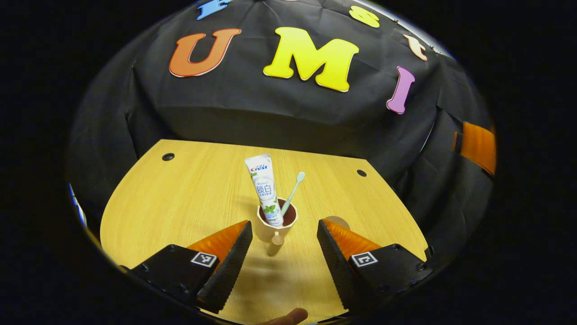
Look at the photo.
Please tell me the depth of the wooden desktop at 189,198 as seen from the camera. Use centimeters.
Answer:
29.6 centimeters
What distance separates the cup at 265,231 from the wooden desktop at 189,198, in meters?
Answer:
0.224 meters
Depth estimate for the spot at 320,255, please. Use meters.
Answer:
0.244 meters
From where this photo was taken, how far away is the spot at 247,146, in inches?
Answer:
22.4 inches
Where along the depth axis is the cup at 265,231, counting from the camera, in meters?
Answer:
0.230 meters
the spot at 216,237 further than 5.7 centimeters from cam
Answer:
yes
